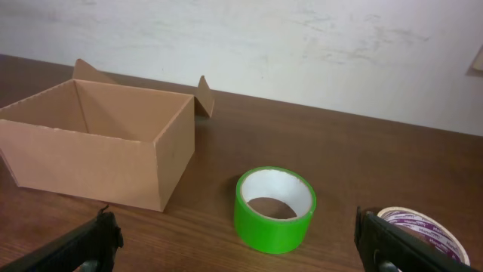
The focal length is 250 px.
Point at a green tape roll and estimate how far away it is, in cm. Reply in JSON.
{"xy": [274, 235], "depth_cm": 24.7}
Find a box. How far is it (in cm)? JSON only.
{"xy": [99, 143], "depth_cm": 25.2}
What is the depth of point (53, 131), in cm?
25.4
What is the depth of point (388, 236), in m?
0.076
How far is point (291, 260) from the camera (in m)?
0.261
